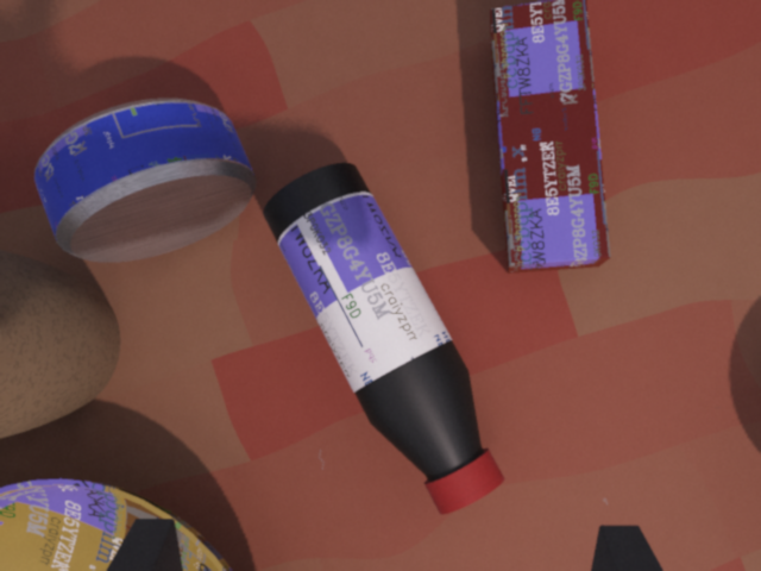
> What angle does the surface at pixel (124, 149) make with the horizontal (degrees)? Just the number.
16
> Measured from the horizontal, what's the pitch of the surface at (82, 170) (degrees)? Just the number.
7
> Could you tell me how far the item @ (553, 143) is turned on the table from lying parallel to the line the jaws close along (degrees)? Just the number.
86
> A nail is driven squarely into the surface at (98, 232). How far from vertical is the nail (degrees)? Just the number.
90
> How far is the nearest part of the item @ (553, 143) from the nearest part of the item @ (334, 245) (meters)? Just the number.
0.035
